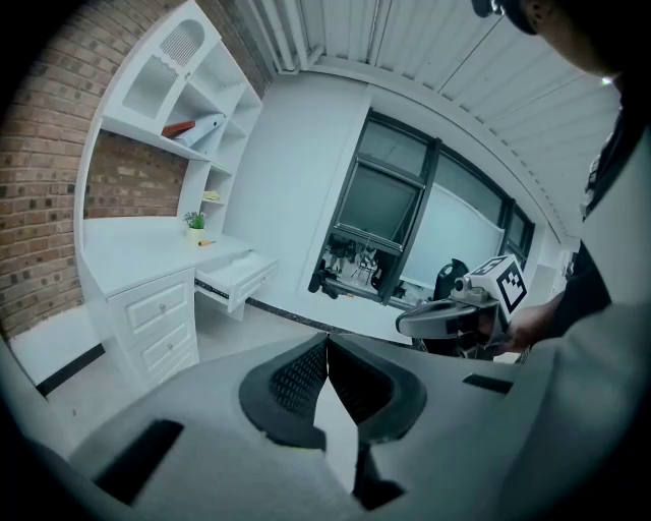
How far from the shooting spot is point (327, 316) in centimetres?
165.7

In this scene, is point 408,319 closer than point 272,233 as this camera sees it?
Yes

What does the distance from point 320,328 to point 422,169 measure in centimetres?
230.9

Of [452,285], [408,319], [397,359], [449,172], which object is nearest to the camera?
[397,359]

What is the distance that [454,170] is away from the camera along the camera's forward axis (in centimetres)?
152.3

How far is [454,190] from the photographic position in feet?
5.175

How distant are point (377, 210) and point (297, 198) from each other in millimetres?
930

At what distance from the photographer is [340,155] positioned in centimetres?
127.4

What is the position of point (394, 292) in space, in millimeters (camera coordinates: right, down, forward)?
(874, 443, 1826)

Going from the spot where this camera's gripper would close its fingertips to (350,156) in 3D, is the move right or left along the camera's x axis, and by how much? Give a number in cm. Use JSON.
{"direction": "right", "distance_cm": 22.8}

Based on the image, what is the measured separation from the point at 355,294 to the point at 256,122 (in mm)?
2160

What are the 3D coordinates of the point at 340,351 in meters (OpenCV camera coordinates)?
(0.009, 0.054, 0.080)

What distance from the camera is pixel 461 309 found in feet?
0.495

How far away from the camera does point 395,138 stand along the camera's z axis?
60.28 inches

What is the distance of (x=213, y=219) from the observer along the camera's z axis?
1.105 m

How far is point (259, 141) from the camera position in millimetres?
1223

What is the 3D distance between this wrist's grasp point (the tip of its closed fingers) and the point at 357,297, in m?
1.696

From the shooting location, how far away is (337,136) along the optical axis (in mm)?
1232

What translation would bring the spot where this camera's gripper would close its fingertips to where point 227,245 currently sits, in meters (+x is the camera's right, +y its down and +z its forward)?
(-0.667, -0.134, 0.824)

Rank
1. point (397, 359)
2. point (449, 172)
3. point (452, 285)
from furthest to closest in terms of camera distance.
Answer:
1. point (449, 172)
2. point (452, 285)
3. point (397, 359)

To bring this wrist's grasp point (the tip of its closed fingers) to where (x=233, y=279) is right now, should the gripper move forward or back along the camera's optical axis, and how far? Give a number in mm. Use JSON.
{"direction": "forward", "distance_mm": 689}

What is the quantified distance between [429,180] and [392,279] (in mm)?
1265

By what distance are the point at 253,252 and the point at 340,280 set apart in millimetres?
1049

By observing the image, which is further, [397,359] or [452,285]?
[452,285]

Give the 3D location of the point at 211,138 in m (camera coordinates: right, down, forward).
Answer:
(-0.748, -0.781, 0.716)

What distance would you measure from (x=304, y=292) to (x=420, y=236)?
58.55 inches

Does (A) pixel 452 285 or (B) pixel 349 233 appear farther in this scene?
(B) pixel 349 233
